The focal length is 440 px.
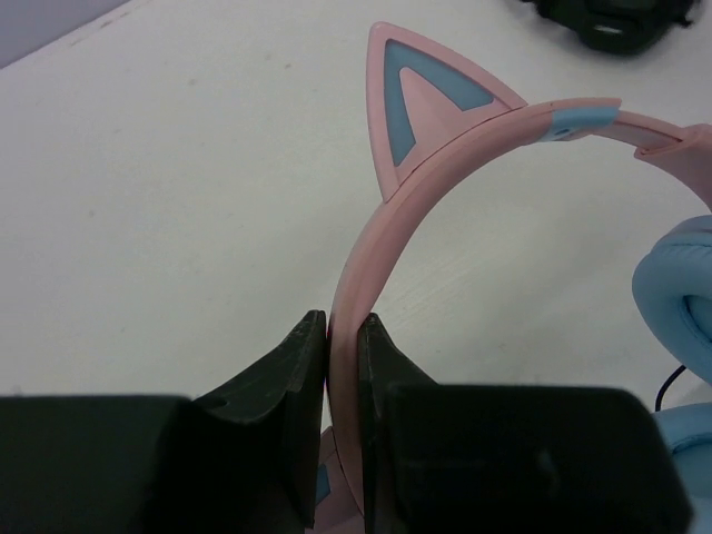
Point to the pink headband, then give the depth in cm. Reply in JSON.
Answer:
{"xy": [445, 179], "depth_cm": 13.0}

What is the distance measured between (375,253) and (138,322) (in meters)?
0.350

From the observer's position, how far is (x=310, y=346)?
109mm

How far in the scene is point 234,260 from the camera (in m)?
0.414

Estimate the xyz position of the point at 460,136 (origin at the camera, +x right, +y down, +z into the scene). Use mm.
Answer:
(30, -41, 130)

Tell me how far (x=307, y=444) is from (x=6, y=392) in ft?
1.422

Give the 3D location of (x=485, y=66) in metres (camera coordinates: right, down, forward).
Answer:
(0.135, -0.221, 0.462)

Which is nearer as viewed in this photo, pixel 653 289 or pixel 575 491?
pixel 575 491

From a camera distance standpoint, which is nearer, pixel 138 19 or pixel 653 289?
pixel 653 289

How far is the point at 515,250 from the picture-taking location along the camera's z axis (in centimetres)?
39.9

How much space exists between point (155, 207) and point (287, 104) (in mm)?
175

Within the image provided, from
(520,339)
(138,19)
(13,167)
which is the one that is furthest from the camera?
(138,19)

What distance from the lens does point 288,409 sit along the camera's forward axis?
7.1 cm

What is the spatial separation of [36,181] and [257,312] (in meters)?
0.288

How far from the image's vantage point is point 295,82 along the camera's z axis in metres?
0.472

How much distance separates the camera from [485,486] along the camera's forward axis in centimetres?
3.0

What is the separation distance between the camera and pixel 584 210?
1.332 feet

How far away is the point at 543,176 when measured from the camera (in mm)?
419
